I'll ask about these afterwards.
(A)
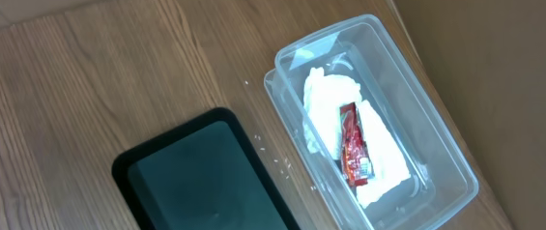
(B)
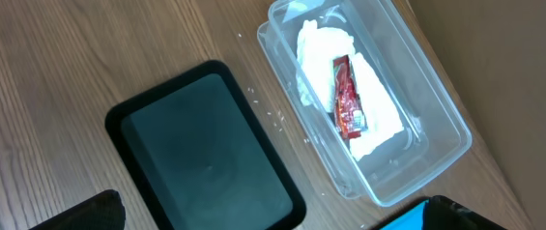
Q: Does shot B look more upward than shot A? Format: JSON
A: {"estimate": "no"}
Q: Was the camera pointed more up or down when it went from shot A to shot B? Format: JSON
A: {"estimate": "down"}
